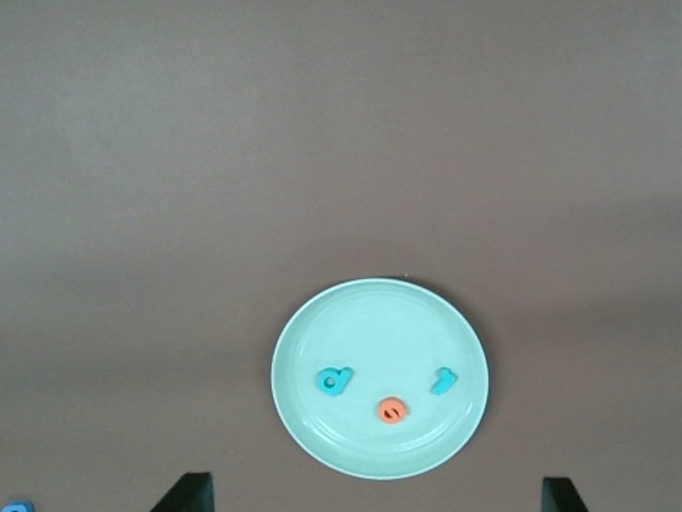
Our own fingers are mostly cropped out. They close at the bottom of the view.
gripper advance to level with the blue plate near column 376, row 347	14 in
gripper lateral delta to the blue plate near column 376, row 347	left 1 in
